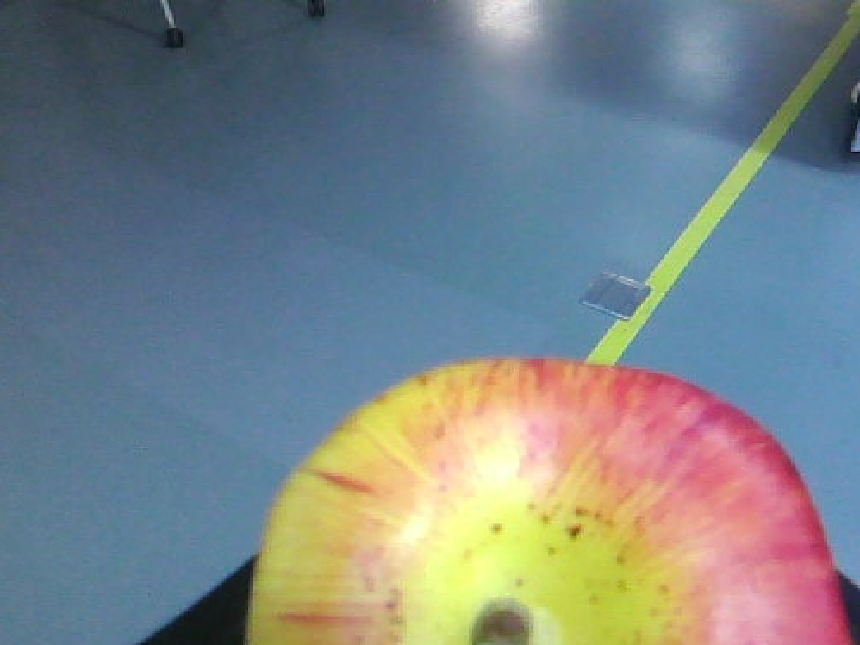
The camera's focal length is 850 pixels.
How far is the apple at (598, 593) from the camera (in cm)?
9.3
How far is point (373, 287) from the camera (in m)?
1.858
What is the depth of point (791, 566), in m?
0.092
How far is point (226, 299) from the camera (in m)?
1.846
